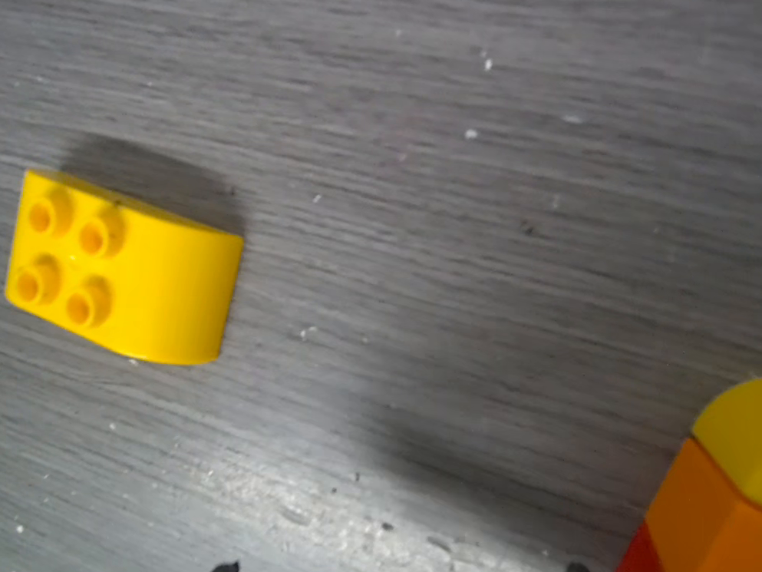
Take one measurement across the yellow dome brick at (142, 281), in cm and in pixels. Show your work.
Physical size ~ 5.7 cm
Edges: (15, 236), (229, 312)
Apparent size = sqrt((229 - 15)**2 + (312 - 236)**2) = 227 px
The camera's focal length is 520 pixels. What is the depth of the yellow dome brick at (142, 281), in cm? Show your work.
Depth = focal length * physical size / apparent size = 520 * 5.7 / 227 = 13.1 cm
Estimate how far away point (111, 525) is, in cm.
15.0
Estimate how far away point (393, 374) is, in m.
0.123
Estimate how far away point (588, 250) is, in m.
0.110
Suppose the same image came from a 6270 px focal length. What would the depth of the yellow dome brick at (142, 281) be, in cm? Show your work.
Depth = focal length * physical size / apparent size = 6270 * 5.7 / 227 = 157.4 cm
